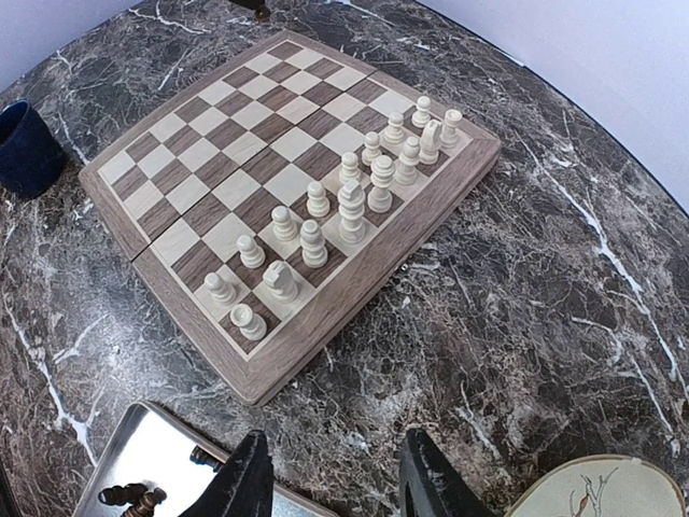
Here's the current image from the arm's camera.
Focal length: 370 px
Is the board located at (215, 162) leftward or rightward of the gripper? Left
How far away along the pointing direction is the board located at (215, 162) from the gripper fingertips? [inches] 9.2 inches
Is it an upward or downward move in the gripper's image to point at the board located at (215, 162)? Up
